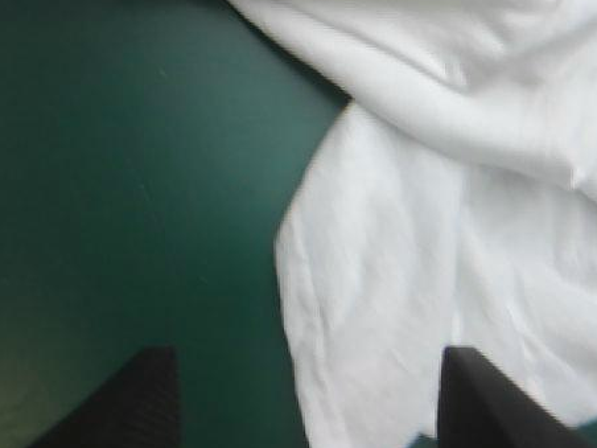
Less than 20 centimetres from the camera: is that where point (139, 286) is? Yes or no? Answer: no
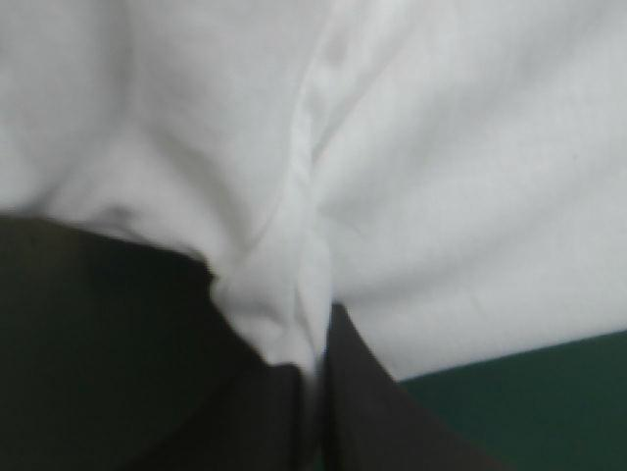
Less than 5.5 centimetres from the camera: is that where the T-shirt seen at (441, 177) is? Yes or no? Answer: no
